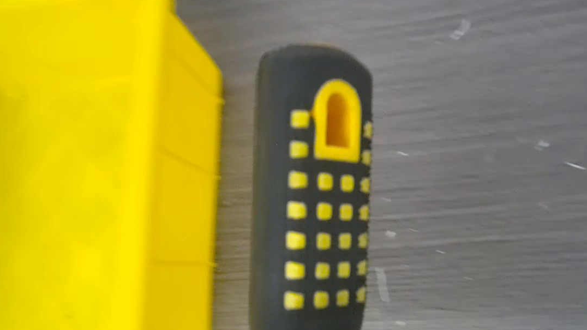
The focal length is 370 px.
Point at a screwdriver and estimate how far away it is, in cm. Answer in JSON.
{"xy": [312, 159], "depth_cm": 6.9}
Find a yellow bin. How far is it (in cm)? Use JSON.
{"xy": [17, 207], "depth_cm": 23.0}
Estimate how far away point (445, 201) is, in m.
0.190
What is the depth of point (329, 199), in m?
0.071
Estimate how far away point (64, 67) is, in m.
0.217
